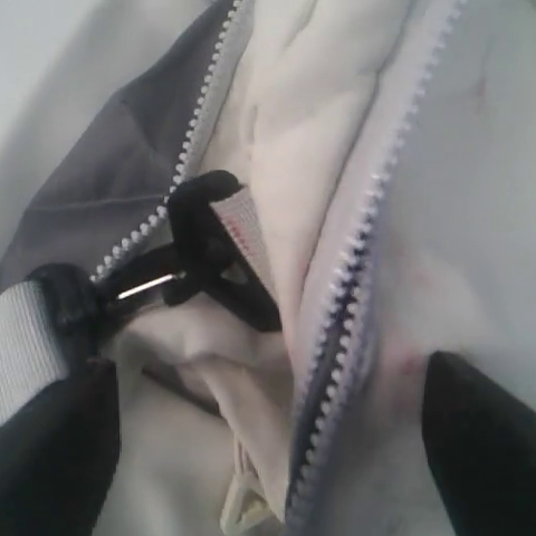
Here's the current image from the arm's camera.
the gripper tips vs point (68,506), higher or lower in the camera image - higher
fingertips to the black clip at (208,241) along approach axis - 2.3 cm
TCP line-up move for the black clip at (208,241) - left: 1.5 cm; up: 2.6 cm
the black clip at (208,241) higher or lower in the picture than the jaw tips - higher
